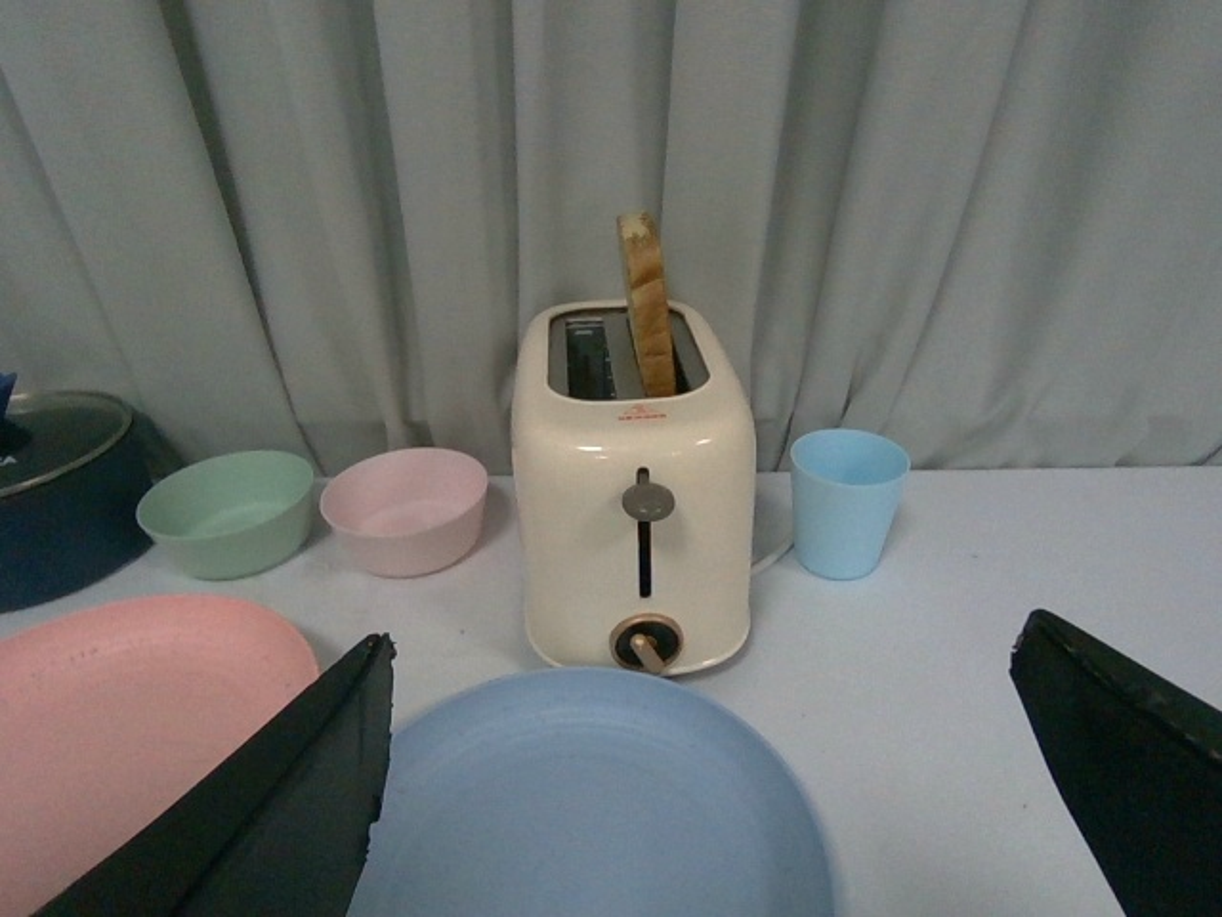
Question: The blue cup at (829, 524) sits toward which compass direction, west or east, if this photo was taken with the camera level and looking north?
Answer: east

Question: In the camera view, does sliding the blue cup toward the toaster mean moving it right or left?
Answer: left

